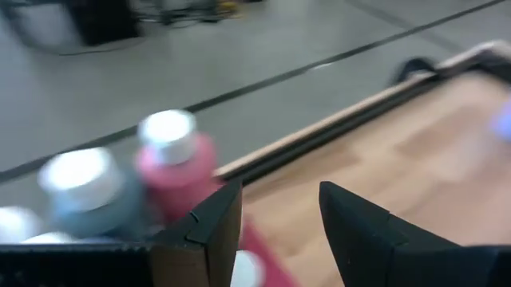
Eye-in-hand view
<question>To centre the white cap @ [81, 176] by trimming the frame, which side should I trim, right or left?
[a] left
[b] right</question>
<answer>[b] right</answer>
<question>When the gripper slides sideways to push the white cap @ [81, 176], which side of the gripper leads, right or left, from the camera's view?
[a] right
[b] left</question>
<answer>[b] left</answer>
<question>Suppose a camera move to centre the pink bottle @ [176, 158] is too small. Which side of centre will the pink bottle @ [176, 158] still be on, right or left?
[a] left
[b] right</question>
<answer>[a] left</answer>
